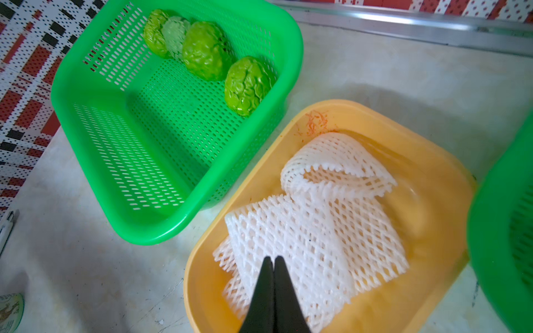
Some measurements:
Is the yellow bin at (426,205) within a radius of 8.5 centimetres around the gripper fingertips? No.
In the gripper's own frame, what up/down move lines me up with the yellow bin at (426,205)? 2.1 centimetres down.
